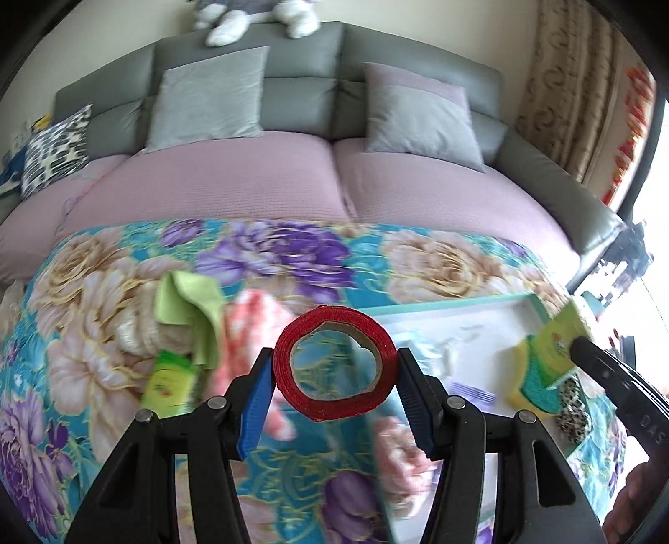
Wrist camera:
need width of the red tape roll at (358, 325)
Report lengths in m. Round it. 0.06m
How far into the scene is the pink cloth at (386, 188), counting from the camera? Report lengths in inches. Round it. 20in
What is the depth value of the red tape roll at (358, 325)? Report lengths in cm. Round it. 12cm
